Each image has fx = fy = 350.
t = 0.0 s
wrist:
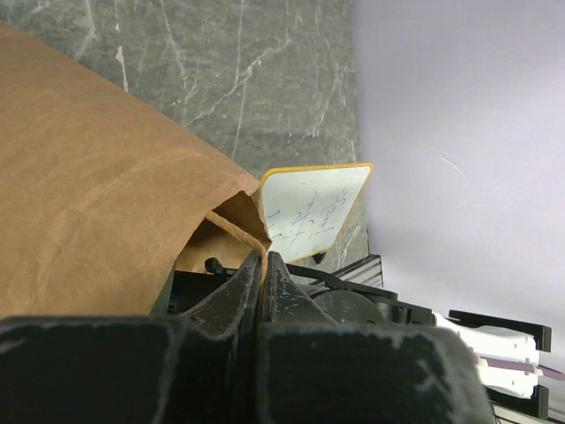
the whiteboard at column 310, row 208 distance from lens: 23.4 inches.
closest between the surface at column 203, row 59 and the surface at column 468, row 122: The surface at column 203, row 59.
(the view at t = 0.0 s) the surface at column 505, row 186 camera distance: 29.2 inches.
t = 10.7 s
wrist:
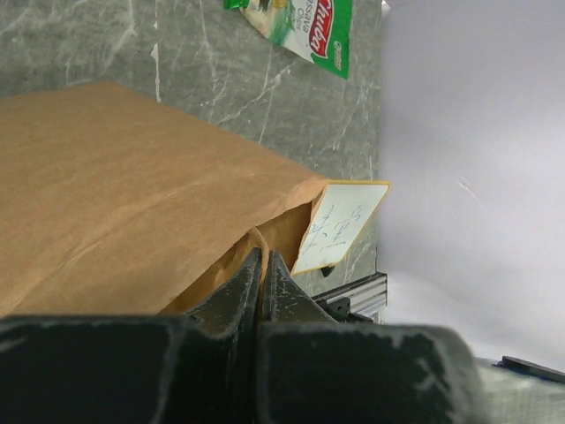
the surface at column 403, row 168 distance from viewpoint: 35.7 inches.
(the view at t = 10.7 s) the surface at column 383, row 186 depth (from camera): 25.5 inches.
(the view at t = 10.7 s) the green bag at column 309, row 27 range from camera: 25.0 inches.
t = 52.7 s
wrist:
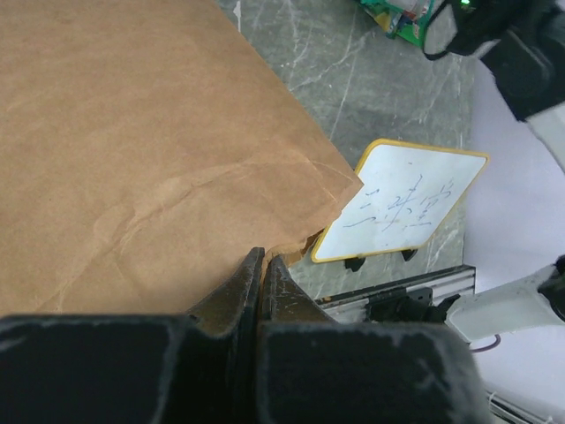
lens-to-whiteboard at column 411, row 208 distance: 22.1 inches.
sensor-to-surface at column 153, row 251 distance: 6.1 inches.
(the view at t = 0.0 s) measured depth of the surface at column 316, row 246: 27.8 inches.
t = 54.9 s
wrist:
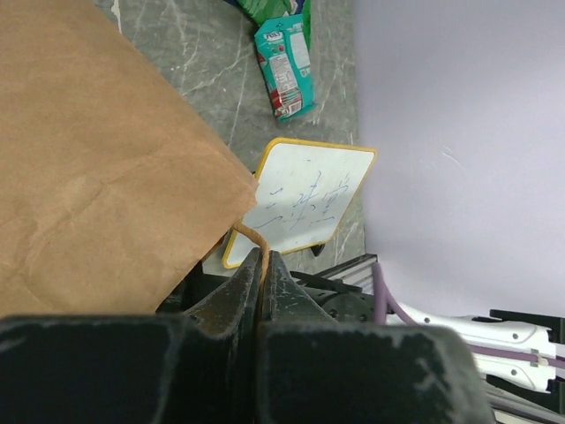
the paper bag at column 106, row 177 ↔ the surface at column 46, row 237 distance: 1.3 inches.
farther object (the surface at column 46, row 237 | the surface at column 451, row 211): The surface at column 451, row 211.
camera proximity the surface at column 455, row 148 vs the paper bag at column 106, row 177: The paper bag at column 106, row 177.
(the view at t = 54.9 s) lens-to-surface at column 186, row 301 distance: 8.4 inches.
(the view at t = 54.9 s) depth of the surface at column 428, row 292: 33.9 inches.
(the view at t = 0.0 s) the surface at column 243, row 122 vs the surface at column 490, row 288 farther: The surface at column 490, row 288.
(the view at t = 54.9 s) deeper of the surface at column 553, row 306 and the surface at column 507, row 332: The surface at column 553, row 306.
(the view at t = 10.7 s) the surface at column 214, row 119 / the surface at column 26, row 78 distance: 9.5 inches.
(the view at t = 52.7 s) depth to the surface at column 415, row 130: 26.9 inches.
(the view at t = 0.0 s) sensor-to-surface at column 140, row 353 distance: 1.3 inches.
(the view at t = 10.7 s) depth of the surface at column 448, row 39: 31.6 inches.
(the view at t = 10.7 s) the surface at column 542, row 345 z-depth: 28.8 inches.
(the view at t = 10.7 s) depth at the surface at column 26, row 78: 14.4 inches.
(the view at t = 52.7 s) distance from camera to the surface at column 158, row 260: 6.1 inches.
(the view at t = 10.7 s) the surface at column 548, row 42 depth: 26.7 inches.
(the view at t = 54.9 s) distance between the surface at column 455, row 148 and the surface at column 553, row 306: 15.2 inches.
